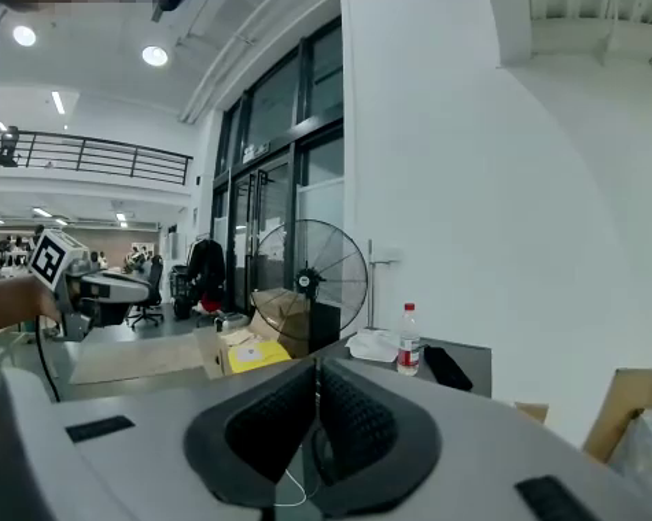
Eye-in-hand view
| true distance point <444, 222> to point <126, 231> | 785 cm. |
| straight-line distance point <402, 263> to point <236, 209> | 304 cm. |
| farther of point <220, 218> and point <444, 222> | Point <220, 218>. |
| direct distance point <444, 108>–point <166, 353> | 345 cm. |
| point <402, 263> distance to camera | 119 cm. |
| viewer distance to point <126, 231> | 489 cm. |
